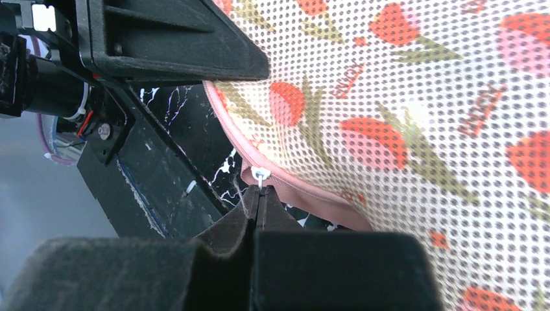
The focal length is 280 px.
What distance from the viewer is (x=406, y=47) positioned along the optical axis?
0.12 m

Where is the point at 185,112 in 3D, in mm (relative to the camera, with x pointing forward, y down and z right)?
(264, -43, -84)

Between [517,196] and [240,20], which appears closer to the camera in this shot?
[517,196]

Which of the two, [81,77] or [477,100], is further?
[81,77]

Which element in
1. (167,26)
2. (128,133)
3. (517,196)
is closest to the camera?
(517,196)

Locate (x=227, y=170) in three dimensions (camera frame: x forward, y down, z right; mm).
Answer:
(235, 10, -40)

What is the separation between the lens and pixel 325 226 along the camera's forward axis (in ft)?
0.62

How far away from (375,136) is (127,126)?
278mm

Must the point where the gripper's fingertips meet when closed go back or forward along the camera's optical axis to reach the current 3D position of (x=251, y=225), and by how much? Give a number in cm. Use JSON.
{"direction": "back", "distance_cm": 5.7}

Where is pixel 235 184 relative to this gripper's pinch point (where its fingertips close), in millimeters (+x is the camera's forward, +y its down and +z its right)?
(80, 4, -25)

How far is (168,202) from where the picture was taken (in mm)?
271

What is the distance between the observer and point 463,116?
10.8 centimetres

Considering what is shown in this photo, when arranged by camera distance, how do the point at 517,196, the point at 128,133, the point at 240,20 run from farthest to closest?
the point at 128,133 > the point at 240,20 > the point at 517,196

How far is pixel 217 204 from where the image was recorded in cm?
24.2

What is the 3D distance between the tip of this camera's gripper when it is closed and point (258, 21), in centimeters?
9.3

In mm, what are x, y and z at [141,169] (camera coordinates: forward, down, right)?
(295, 12, -142)

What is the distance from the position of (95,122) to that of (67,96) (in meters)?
0.04

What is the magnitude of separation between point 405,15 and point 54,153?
0.45 metres

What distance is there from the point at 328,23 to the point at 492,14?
6.7 centimetres

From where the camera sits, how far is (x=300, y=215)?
199 mm

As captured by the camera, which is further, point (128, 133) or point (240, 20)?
point (128, 133)

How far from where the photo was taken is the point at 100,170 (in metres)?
0.33

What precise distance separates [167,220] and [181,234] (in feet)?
0.08

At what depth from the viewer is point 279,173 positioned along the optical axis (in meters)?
0.14

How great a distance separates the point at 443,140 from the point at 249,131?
86 millimetres

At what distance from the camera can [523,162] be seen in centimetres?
9.9

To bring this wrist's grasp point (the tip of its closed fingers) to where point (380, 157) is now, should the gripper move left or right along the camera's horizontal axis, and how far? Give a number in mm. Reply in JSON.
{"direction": "right", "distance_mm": 51}
